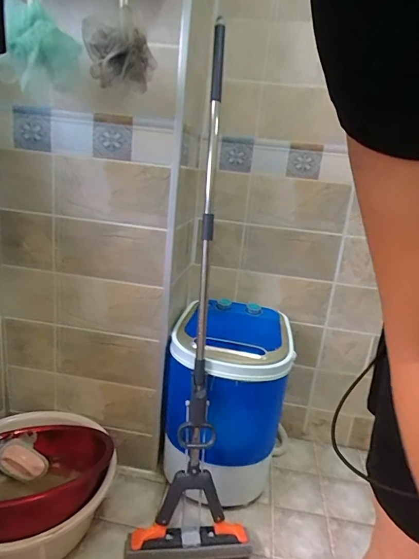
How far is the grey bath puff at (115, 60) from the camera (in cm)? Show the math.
Opposite edges: (135, 26), (135, 90)
Physical size ≈ 12.1 cm
Size in the image = 90 − 26 = 64 px
Focal length ≈ 370 px
Distance = focal length × physical size / size in the image = 370 × 12.1 / 64 = 70.0 cm
